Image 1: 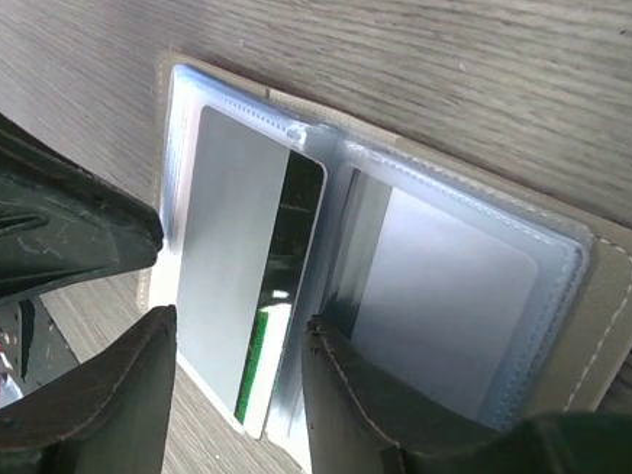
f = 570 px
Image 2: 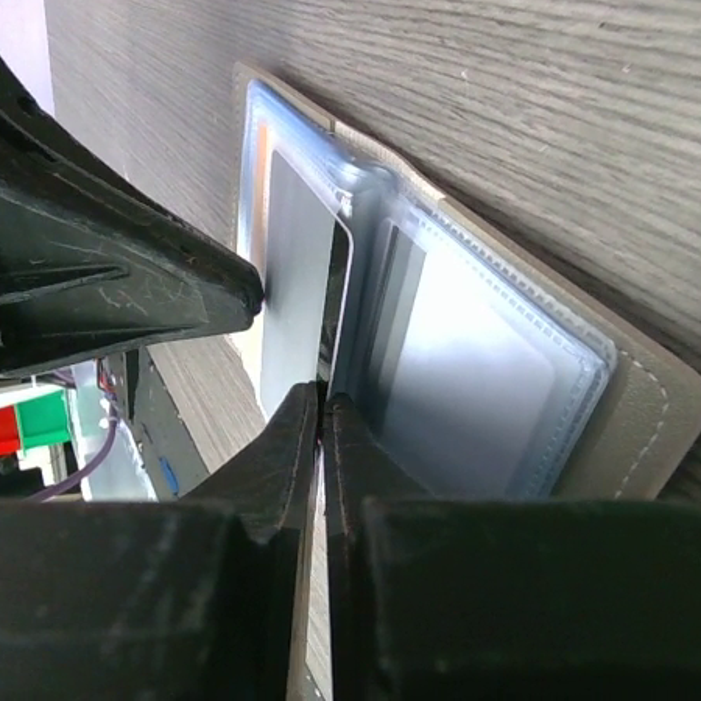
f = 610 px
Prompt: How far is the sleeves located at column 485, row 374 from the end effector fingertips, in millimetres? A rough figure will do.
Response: About 52 millimeters.

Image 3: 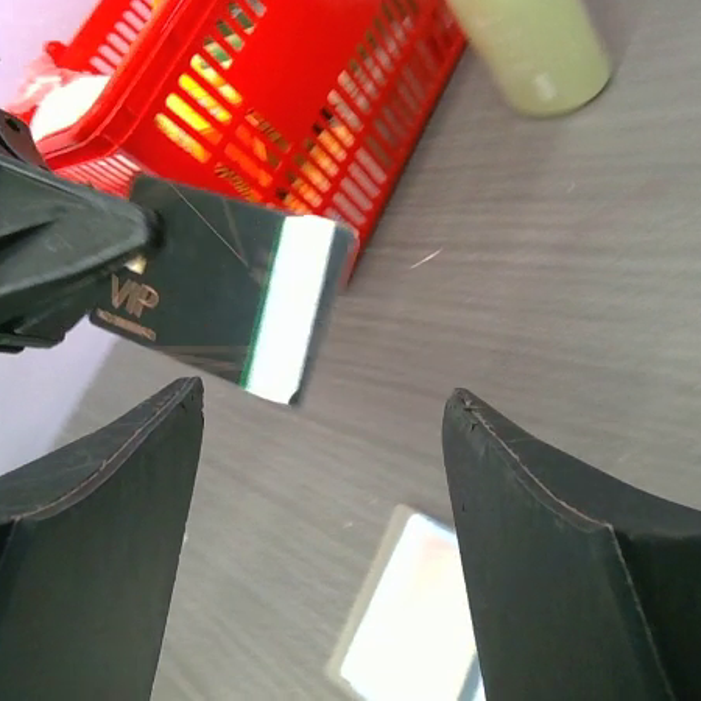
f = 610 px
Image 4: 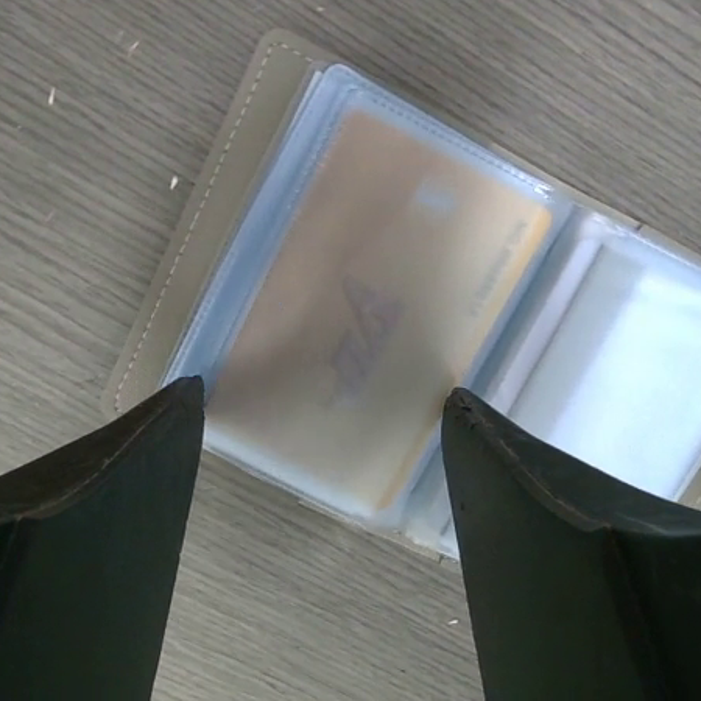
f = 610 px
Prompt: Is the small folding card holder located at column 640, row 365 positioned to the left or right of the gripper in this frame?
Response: Right.

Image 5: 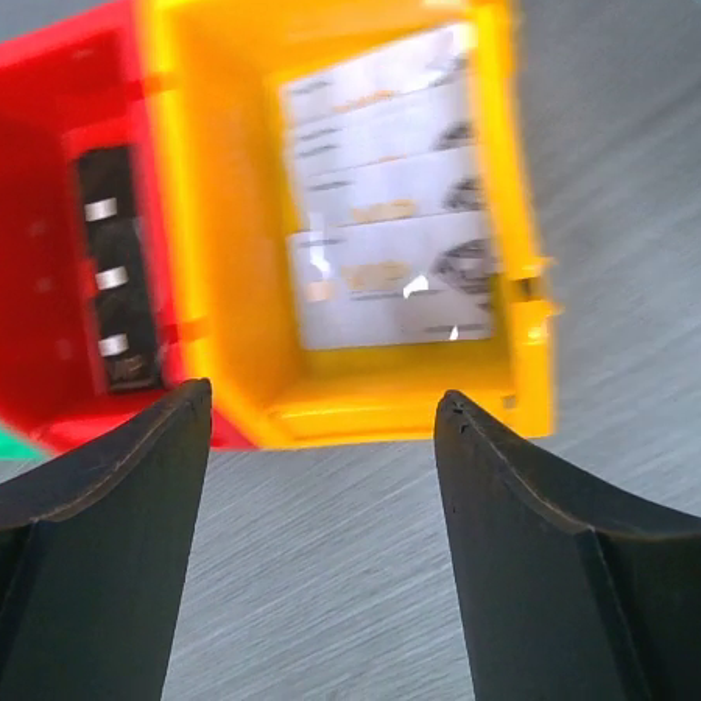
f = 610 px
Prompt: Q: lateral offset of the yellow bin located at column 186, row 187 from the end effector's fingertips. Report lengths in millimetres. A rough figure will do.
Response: Left 49 millimeters.

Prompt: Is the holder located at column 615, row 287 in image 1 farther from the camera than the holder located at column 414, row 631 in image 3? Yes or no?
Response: No.

